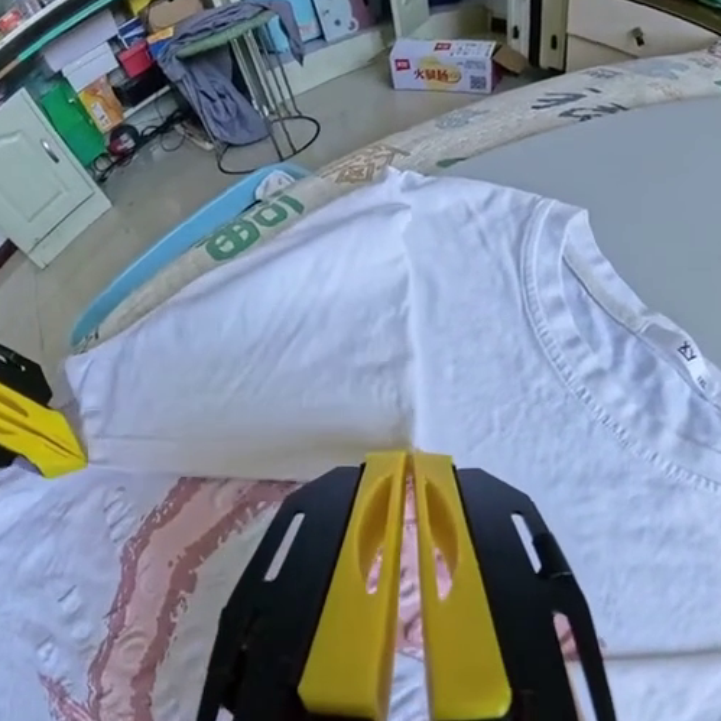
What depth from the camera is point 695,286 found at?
34.6 cm

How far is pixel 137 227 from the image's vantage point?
2263 mm

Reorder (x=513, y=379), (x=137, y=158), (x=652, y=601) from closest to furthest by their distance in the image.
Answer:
1. (x=652, y=601)
2. (x=513, y=379)
3. (x=137, y=158)

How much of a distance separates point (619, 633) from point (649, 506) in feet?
0.325

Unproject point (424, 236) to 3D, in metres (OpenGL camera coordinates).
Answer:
(0.063, 0.132, -0.433)

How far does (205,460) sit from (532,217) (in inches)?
15.81

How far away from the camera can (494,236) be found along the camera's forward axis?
0.416 m

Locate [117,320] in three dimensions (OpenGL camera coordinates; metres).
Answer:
(-0.340, 0.072, -0.546)

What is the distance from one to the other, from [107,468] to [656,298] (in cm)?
57.2

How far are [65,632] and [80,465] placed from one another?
17.0cm

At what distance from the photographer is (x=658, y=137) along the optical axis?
0.510 meters

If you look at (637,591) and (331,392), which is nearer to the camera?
(637,591)

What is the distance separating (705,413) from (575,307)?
0.498ft

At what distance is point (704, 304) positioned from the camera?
333 millimetres

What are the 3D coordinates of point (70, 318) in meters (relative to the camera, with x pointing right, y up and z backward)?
(-1.576, 0.314, -2.022)

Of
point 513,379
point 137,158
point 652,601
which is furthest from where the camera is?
point 137,158

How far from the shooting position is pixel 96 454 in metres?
0.390

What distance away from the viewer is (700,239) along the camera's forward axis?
1.251 feet

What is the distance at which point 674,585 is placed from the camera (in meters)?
0.209

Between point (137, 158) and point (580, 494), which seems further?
point (137, 158)

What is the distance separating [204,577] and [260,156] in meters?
2.436

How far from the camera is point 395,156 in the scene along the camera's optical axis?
0.620 meters
